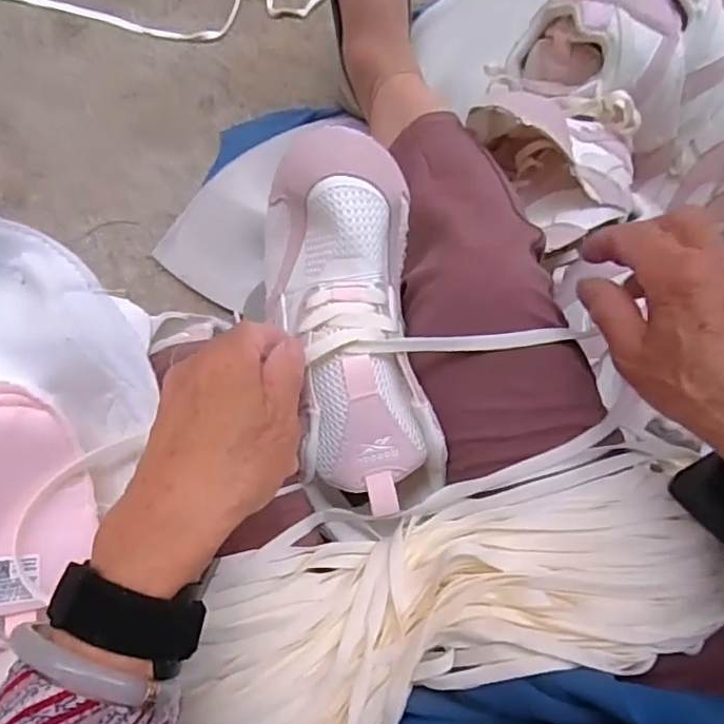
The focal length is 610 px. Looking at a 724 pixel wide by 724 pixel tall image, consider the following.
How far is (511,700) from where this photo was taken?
0.298 metres

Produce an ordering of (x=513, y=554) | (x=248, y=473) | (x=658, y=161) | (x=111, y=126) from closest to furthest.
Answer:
(x=248, y=473), (x=513, y=554), (x=658, y=161), (x=111, y=126)

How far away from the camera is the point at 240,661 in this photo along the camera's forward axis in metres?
0.301

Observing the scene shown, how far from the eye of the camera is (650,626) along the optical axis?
0.320m

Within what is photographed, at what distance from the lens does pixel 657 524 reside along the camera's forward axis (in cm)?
33.0

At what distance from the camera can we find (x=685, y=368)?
0.942 feet

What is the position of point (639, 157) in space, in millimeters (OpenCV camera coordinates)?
(273, -200, 638)

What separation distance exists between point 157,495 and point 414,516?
6.81 inches

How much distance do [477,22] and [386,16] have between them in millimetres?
153

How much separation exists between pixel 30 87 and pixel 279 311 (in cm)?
56.2

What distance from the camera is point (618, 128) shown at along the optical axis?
591mm

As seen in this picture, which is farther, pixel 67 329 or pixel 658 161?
pixel 658 161

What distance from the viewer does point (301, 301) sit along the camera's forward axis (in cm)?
35.2

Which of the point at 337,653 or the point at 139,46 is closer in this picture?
the point at 337,653

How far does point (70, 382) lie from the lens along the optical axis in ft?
0.991

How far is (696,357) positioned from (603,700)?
165 millimetres

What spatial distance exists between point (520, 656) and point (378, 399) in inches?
5.86

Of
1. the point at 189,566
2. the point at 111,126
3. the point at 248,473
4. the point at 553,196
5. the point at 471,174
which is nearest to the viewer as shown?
the point at 189,566

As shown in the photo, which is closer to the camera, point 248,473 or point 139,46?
point 248,473

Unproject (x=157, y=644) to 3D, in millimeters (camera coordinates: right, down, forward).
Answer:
(-76, 104, 213)

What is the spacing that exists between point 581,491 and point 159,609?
23.4 cm

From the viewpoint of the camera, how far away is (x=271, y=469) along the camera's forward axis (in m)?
0.251

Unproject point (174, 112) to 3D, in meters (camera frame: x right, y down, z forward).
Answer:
(-0.219, -0.288, 0.721)
